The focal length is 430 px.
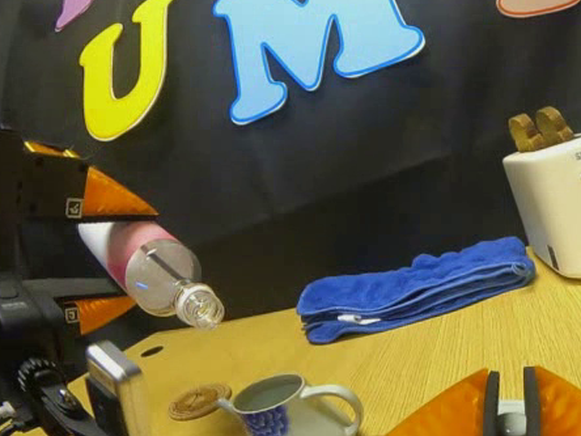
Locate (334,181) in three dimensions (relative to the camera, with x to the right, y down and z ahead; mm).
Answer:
(75, -70, 712)

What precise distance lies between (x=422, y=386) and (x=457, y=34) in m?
0.604

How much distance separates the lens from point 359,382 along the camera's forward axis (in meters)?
0.369

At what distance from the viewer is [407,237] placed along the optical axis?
2.234 feet

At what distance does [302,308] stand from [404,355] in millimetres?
248

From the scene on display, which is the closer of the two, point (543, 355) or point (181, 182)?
point (543, 355)

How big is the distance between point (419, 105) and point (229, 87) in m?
0.374

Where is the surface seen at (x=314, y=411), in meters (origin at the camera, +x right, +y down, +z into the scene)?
(0.001, 0.133, 0.238)

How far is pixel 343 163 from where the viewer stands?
27.60 inches

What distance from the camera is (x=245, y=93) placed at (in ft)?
2.506

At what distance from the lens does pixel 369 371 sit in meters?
0.386

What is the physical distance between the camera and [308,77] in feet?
2.314

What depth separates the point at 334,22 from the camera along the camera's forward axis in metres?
0.678

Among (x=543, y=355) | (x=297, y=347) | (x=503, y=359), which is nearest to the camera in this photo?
(x=543, y=355)

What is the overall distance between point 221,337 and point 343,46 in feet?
2.016

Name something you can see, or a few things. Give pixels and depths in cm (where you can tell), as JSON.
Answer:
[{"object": "coaster", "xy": [200, 401], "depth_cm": 43.8}, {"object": "folded blue towel", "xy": [416, 291], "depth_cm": 50.2}, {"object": "small white teapot lid", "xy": [509, 434]}, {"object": "bottle", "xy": [158, 276]}, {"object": "stand", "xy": [119, 418]}]

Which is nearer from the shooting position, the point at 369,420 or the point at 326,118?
the point at 369,420

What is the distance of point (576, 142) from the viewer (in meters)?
0.344
